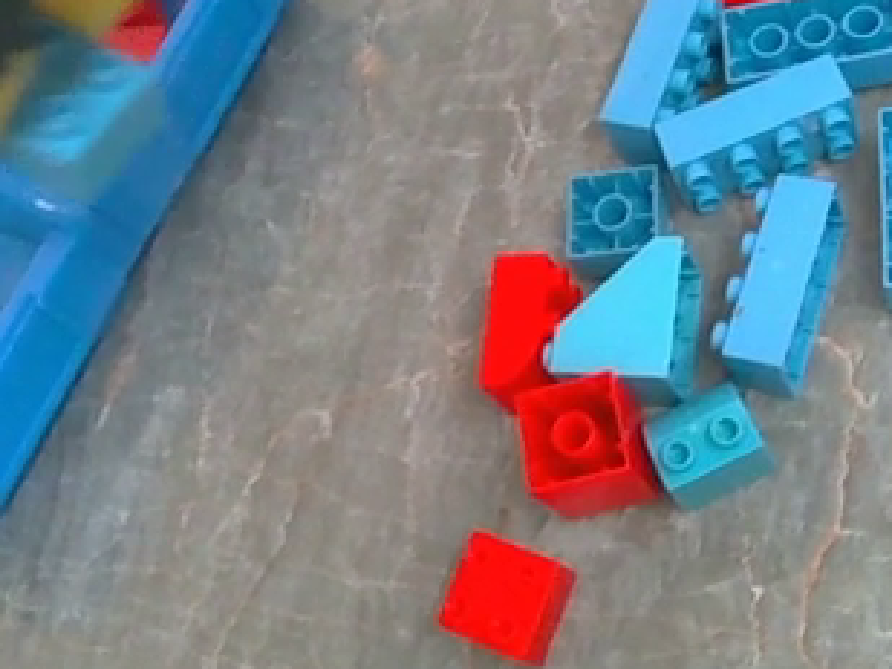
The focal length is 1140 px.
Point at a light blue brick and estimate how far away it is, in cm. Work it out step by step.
Position in the image: (783, 122)
Endpoints: (671, 171), (851, 98)
Apparent size = √((851 − 671)² + (171 − 98)²) = 194 px
Real size ≈ 6.2 cm
Distance = focal length × real size / apparent size = 1140 × 6.2 / 194 = 36.4 cm
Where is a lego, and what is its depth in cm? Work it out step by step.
Position in the image: (777, 301)
Endpoints: (749, 384), (812, 180)
Apparent size = √((812 − 749)² + (384 − 180)²) = 214 px
Real size ≈ 6.7 cm
Distance = focal length × real size / apparent size = 1140 × 6.7 / 214 = 35.7 cm
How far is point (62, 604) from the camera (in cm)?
42.2
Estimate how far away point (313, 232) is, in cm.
45.7
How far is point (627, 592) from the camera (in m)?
0.354
